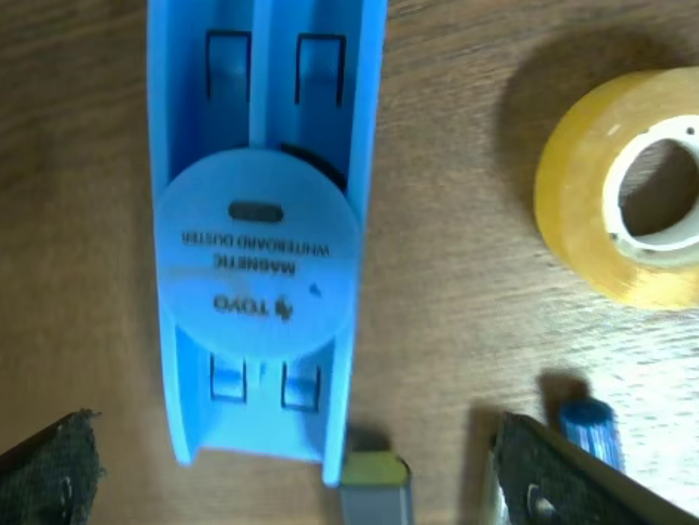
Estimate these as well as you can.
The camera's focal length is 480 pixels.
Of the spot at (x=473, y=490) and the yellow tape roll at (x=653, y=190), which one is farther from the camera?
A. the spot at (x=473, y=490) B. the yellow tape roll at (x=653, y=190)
A. the spot at (x=473, y=490)
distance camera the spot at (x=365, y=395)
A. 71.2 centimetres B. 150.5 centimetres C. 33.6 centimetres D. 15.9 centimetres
D. 15.9 centimetres
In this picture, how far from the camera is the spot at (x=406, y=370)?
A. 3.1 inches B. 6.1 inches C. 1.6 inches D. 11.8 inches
B. 6.1 inches
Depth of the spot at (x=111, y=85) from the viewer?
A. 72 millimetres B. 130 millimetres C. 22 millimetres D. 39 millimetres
B. 130 millimetres
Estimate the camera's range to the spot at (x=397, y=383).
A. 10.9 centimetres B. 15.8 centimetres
B. 15.8 centimetres
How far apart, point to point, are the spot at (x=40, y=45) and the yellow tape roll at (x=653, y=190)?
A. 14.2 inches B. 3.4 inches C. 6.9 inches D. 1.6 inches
C. 6.9 inches
